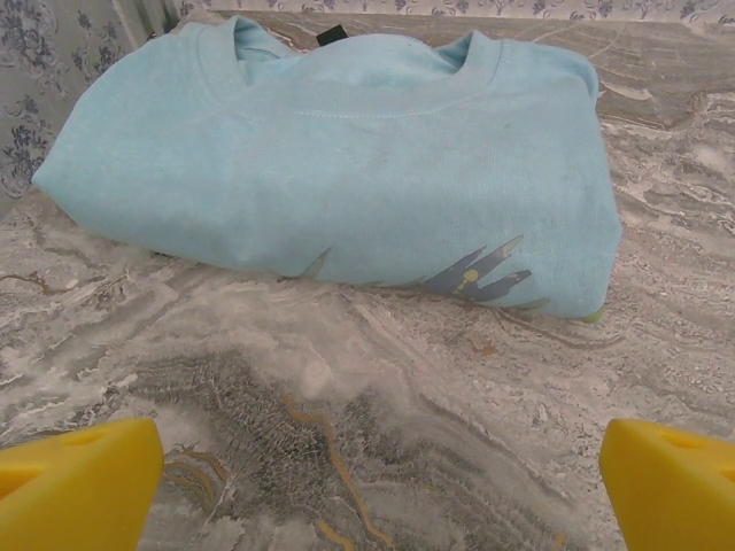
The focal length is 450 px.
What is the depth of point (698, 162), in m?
0.238
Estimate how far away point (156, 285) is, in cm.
20.0
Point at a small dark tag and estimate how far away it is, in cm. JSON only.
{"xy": [330, 39], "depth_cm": 23.7}
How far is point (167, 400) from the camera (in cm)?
16.7
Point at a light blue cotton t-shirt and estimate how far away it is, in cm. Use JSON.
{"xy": [371, 160], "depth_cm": 18.2}
